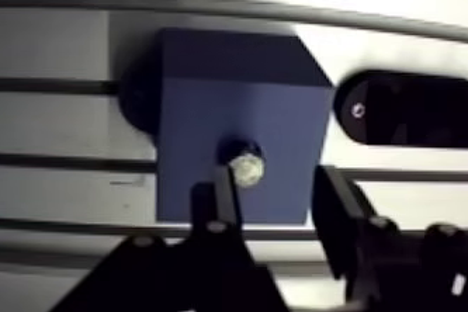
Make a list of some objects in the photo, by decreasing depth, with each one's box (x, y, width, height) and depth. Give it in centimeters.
- black oval plastic part: [118, 44, 45, 95], 28.9 cm
- blue box: [156, 30, 177, 195], 22.5 cm

